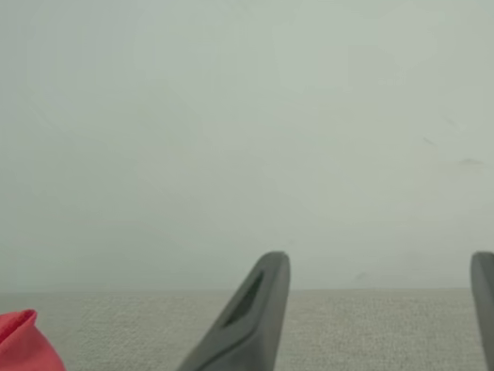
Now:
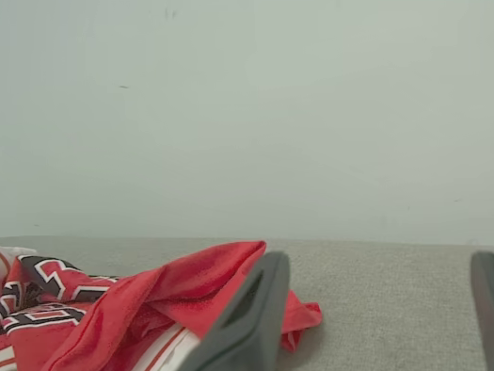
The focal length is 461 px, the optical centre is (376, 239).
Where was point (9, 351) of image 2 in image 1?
out of view
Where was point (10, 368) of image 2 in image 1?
out of view
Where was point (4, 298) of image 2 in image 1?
out of view
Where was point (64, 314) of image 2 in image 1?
out of view
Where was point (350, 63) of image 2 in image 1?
[212, 83]
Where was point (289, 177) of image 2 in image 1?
[150, 211]
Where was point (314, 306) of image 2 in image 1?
out of view
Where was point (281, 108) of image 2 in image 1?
[135, 134]
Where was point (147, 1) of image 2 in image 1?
out of view
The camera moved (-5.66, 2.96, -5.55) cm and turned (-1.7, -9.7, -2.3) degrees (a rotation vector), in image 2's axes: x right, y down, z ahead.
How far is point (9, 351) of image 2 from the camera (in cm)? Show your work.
Same point in image 1: out of view, so can't triangulate
Depth by eye: about 28.1 cm
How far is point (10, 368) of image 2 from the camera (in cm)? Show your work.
Same point in image 1: out of view, so can't triangulate
Depth by eye: about 27.6 cm
